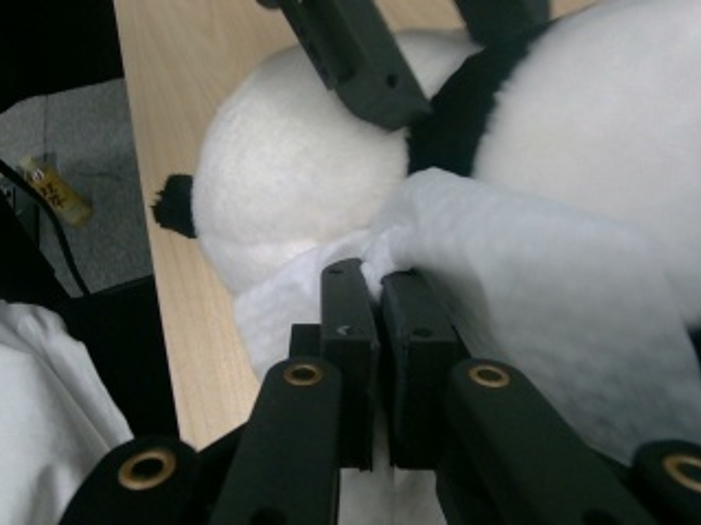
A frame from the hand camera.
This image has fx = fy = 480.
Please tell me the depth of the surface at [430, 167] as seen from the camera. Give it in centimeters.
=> Approximately 12.7 cm
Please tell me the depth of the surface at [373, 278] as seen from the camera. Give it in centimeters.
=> Approximately 10.0 cm
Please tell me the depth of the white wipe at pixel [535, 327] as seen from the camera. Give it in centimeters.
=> Approximately 10.4 cm
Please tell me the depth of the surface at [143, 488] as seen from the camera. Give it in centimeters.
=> Approximately 5.0 cm
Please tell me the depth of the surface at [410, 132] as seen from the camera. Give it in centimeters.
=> Approximately 13.1 cm
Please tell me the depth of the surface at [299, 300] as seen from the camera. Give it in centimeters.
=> Approximately 10.3 cm
